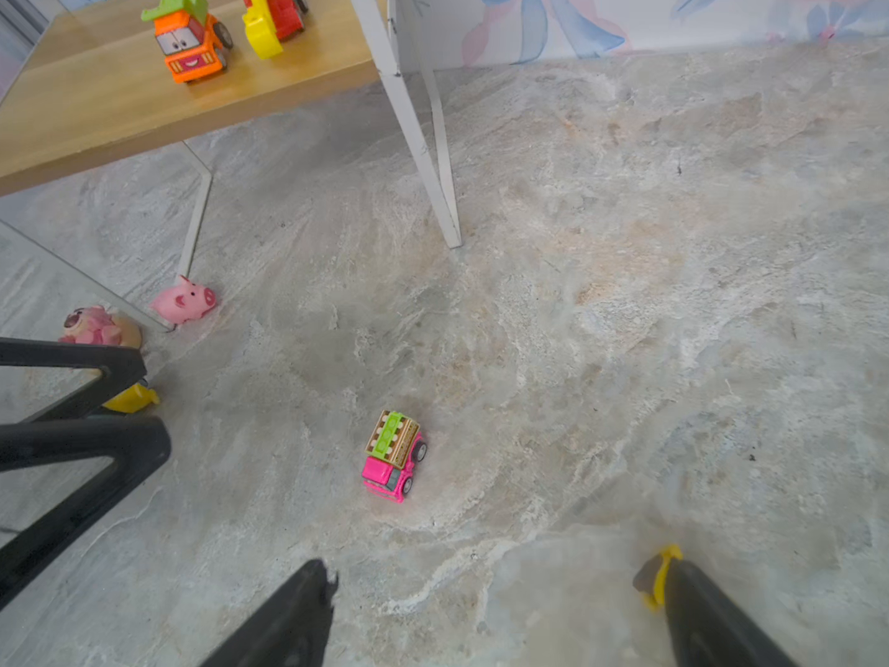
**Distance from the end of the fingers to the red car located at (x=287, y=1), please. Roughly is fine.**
~12 inches

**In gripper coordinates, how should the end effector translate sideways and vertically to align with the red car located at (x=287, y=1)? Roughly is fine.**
5 inches to the left, 6 inches up

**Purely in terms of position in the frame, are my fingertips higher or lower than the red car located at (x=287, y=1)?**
lower

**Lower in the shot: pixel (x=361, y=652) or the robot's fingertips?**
pixel (x=361, y=652)

